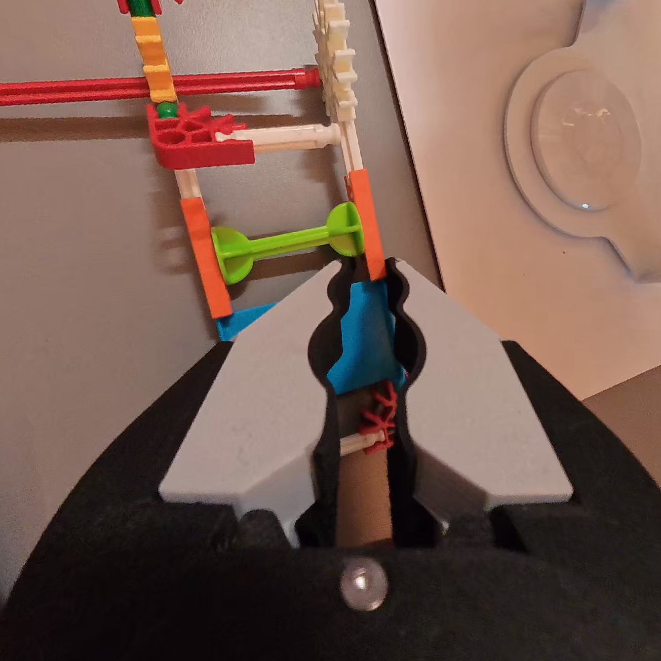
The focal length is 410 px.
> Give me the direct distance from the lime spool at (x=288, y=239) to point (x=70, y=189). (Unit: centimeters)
~6.8 centimetres.
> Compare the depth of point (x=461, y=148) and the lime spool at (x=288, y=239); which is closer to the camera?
The lime spool at (x=288, y=239).
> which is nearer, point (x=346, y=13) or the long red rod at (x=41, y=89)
The long red rod at (x=41, y=89).
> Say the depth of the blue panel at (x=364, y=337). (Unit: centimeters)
~14.7 centimetres.
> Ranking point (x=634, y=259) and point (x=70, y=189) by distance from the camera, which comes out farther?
Point (x=634, y=259).
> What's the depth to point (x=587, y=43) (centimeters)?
~16.6 centimetres.
